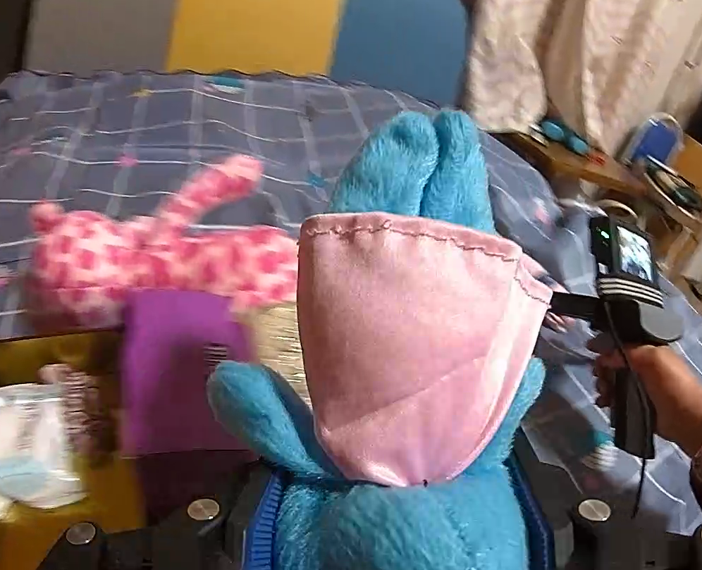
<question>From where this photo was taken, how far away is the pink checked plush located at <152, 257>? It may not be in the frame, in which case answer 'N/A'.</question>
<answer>Looks like 29.4 centimeters.</answer>
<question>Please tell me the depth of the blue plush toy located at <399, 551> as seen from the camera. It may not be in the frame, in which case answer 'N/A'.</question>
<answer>Roughly 6.5 centimeters from the viewpoint.</answer>
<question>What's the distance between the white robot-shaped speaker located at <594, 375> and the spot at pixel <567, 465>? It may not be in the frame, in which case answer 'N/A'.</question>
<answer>N/A</answer>
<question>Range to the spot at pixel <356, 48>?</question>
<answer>94.1 centimeters or so.</answer>
